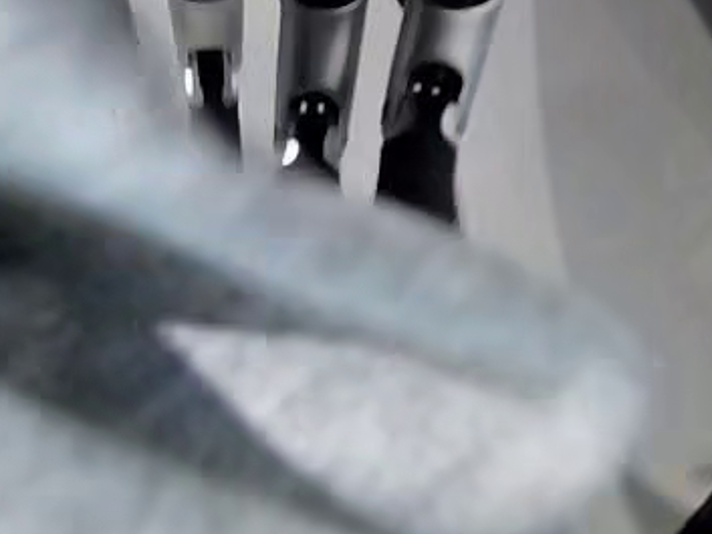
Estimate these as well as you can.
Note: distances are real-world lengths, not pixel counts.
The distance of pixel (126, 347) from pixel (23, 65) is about 37 millimeters.
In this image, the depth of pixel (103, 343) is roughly 76 millimeters.
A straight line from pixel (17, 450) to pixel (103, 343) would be 19 millimeters long.
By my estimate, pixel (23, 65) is 70 millimeters from the camera.
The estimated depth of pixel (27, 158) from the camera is 71 millimeters.
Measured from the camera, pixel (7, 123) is 70 millimeters away.
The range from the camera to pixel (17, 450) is 59 millimeters.
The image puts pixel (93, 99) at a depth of 75 millimeters.
